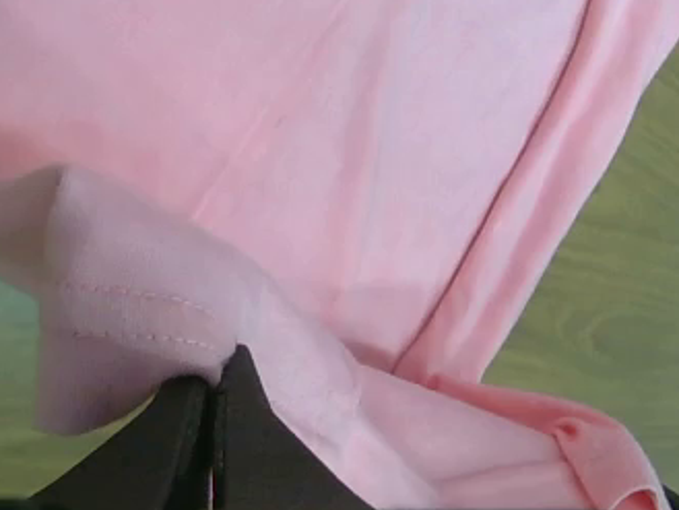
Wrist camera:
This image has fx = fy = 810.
<question>How far does the camera sit from the surface at (562, 122)?
1. 16 centimetres
2. 7 centimetres
3. 34 centimetres</question>
<answer>3</answer>
<question>For this image, determine the depth of the surface at (576, 397).
1. 74 centimetres
2. 119 centimetres
3. 46 centimetres
4. 29 centimetres</question>
<answer>3</answer>
<question>how far away is the surface at (564, 126) from the surface at (593, 442)
1. 13 centimetres
2. 24 centimetres</question>
<answer>1</answer>
<question>Quick one: the surface at (69, 283) or the surface at (564, 126), which is farther out from the camera?
1. the surface at (564, 126)
2. the surface at (69, 283)</question>
<answer>1</answer>
<question>Work out how far the surface at (593, 442) is from the camera's viewpoint.
1. 55 centimetres
2. 13 centimetres
3. 111 centimetres
4. 27 centimetres</question>
<answer>4</answer>
<question>In this photo, does the surface at (104, 139) lie less than 30 centimetres from the point the shot was taken from?
1. No
2. Yes</question>
<answer>2</answer>
<question>What's the camera's distance to the surface at (494, 9)?
1. 18 centimetres
2. 11 centimetres
3. 29 centimetres</question>
<answer>3</answer>
